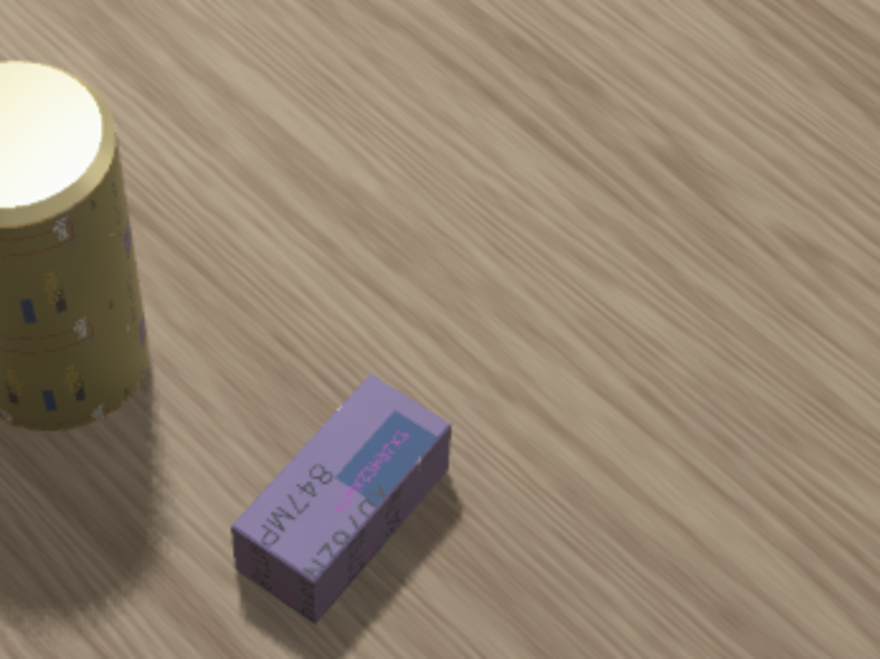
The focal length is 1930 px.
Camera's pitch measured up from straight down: 36°
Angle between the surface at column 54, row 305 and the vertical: 0°
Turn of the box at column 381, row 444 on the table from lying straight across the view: 54°
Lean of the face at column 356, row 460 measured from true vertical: 90°
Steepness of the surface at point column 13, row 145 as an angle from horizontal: 0°
